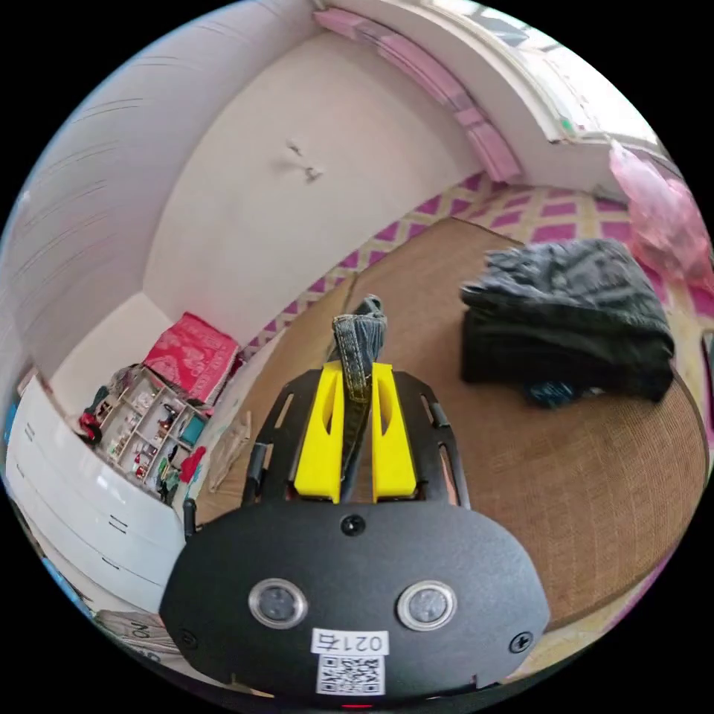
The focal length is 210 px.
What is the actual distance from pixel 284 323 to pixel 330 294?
120.3cm

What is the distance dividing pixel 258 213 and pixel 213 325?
2.532 metres

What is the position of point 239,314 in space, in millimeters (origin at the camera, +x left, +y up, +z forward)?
(2244, 933, 3556)

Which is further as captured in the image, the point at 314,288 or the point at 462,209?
the point at 314,288

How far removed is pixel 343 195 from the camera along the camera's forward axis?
2155mm

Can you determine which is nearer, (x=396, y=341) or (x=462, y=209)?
(x=396, y=341)

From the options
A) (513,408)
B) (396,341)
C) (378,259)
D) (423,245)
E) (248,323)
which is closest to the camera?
(513,408)

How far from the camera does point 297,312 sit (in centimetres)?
337.2

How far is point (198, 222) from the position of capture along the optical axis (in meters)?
2.390

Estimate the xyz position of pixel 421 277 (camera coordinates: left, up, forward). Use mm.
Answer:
(-457, 639, 1431)

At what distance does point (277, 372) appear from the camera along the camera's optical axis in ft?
6.949

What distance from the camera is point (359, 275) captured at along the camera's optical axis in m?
2.631

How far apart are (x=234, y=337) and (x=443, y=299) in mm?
4186

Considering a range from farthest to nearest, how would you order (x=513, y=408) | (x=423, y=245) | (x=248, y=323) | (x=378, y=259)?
(x=248, y=323), (x=378, y=259), (x=423, y=245), (x=513, y=408)

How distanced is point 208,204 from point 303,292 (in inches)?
87.45

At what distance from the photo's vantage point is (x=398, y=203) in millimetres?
2145

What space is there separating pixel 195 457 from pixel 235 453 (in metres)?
1.721

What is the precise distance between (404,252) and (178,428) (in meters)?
4.808

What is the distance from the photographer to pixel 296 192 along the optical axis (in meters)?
2.149

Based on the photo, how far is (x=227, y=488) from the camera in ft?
3.932

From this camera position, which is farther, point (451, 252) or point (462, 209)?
point (462, 209)

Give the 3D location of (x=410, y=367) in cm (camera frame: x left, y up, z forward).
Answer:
(-22.2, -1.0, 88.6)

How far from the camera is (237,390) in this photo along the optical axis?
9.852 feet
